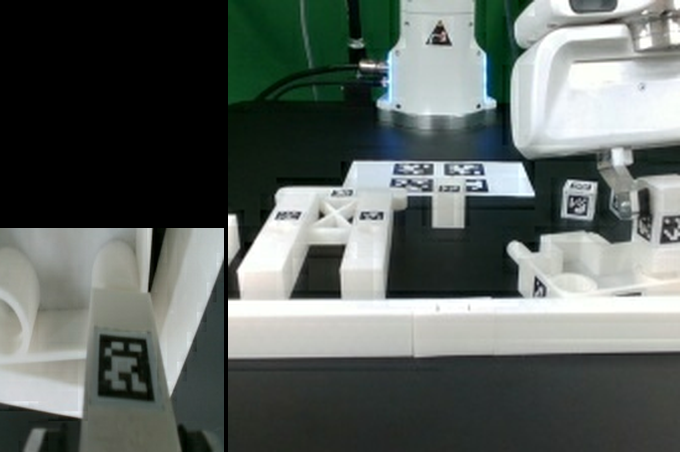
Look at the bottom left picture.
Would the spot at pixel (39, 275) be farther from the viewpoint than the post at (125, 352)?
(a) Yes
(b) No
a
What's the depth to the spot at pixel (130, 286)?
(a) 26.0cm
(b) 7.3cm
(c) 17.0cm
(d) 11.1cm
d
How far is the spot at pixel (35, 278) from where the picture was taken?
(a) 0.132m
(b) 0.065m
a
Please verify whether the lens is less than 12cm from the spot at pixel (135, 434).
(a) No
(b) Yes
b
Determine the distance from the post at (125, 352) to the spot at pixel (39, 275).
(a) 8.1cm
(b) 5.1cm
a
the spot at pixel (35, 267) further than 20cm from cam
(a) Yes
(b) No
b
